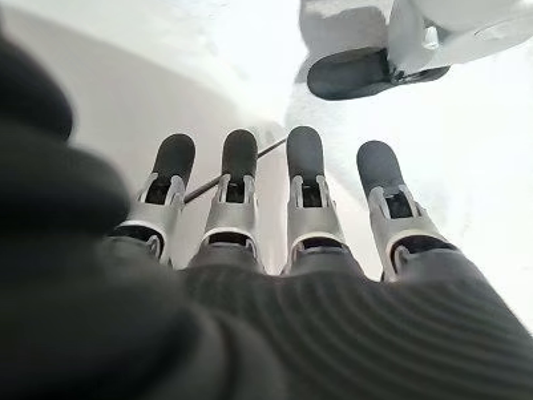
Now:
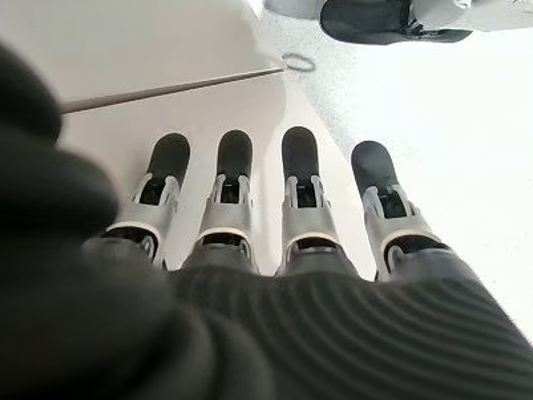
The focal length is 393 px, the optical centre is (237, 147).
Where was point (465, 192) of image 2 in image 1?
[490, 217]
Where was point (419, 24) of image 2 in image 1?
[400, 70]
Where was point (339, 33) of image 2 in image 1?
[329, 94]
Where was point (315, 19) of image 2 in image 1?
[304, 86]
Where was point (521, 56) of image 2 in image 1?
[501, 79]
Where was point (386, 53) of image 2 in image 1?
[376, 103]
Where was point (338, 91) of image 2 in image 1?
[340, 145]
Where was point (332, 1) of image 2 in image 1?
[315, 67]
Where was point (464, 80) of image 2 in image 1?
[456, 111]
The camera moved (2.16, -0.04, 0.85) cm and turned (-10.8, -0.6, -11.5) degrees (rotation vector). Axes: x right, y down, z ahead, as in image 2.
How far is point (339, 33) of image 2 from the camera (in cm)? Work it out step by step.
Match in image 1: (329, 94)
Lens distortion: small
Corrected for the turn = (329, 94) rotated by (10.8, 0.6, 11.5) degrees = (354, 37)
Shift in x = 354 - 339 = 15 px
Pixels from centre = 354 - 237 = 117 px
Depth = (focal length · move right - pixels from centre · move ahead) / shift = (393 · 2.16 - 117 · 0.85) / 15 = (848.88 - 99.45) / 15 = 749.43 / 15 = 50.0 cm
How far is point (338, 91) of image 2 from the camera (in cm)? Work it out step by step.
Match in image 1: (340, 145)
Lens distortion: small
Corrected for the turn = (340, 145) rotated by (10.8, 0.6, 11.5) degrees = (352, 92)
Shift in x = 352 - 338 = 14 px
Pixels from centre = 352 - 237 = 115 px
Depth = (focal length · move right - pixels from centre · move ahead) / shift = (393 · 2.16 - 115 · 0.85) / 14 = (848.88 - 97.75) / 14 = 751.13 / 14 = 53.7 cm
